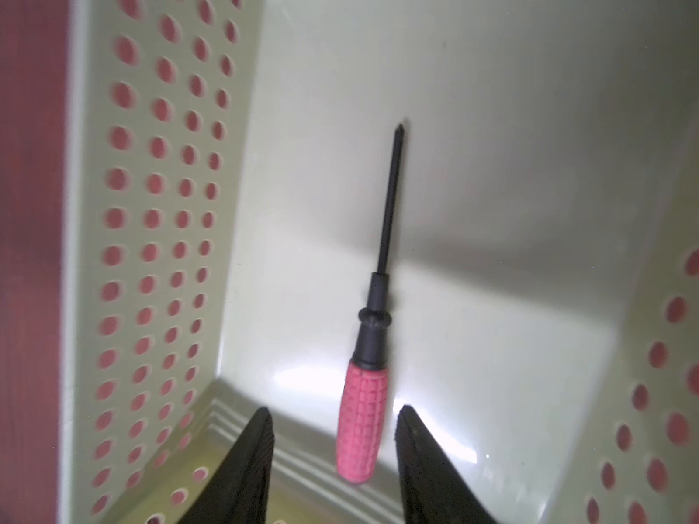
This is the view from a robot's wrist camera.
1. How far back from the lens is the point at (600,418) (cm)? Use a full sentence.
Measured from the camera, the point at (600,418) is 12.1 cm away.
2. Depth of the point at (604,281) from the viewer (cm)? Use a full sentence.
The distance between the lens and the point at (604,281) is 11.8 cm.
3. Which sits further from the lens, the point at (312,389) or the point at (596,104)? Use a full sentence.
Between the point at (596,104) and the point at (312,389), the more distant from the lens is the point at (312,389).
4. Let me know the depth of the point at (668,18). Answer in cm. Use a full sentence.
The camera is separated from the point at (668,18) by 10.3 cm.
